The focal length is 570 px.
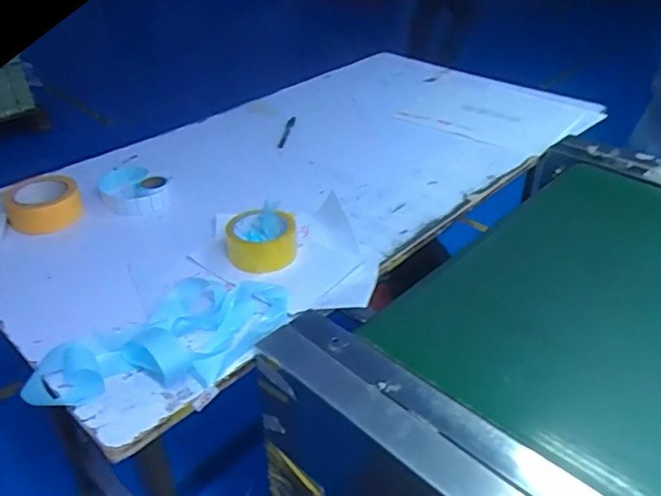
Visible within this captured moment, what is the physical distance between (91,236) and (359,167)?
1.652ft

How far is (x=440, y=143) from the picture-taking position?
1.14 metres

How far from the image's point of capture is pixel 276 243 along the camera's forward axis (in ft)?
2.59

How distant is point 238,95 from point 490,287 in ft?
2.42

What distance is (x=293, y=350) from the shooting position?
0.64 meters

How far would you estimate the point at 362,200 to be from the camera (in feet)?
3.13

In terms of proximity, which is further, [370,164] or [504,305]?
[370,164]

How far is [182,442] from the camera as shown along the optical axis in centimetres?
145.9

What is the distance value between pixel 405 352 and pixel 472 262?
0.575 ft

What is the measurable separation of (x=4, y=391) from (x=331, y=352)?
1.34 m

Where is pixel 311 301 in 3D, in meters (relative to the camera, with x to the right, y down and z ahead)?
(-0.024, 0.068, 0.717)

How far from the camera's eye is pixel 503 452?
1.762 ft

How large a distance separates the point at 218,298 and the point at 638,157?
79.0 centimetres

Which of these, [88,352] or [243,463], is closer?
[88,352]

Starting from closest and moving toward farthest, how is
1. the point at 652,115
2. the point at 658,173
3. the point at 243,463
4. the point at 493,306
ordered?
the point at 493,306 < the point at 658,173 < the point at 243,463 < the point at 652,115

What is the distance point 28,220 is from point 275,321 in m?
0.49

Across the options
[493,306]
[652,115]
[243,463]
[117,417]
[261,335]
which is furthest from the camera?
[652,115]

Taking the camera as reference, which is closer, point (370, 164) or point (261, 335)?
point (261, 335)

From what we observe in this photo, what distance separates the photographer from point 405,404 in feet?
1.90

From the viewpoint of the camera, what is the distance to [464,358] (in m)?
0.79

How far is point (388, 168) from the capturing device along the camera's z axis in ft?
3.48

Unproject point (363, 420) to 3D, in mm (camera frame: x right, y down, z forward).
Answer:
(33, 172, 565)

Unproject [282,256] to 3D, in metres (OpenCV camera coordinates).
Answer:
(-0.068, 0.012, 0.802)
